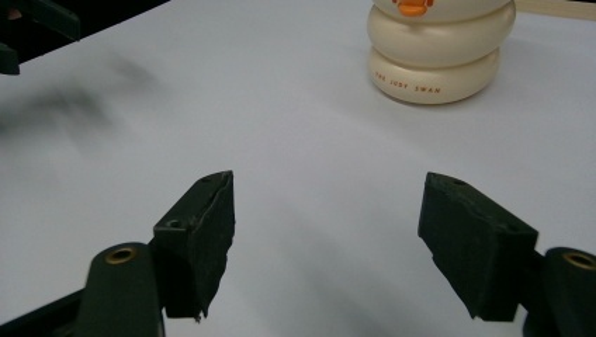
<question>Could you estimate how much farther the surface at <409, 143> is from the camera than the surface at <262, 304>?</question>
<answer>By about 0.056 m.</answer>
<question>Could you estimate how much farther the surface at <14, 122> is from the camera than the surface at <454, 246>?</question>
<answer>By about 0.267 m.</answer>
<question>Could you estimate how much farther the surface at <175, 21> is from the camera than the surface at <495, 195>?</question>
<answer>By about 0.307 m.</answer>
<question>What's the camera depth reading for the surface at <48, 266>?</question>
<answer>Depth: 0.203 m.</answer>
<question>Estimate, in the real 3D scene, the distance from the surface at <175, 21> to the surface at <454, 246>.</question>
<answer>My estimate is 0.533 m.</answer>
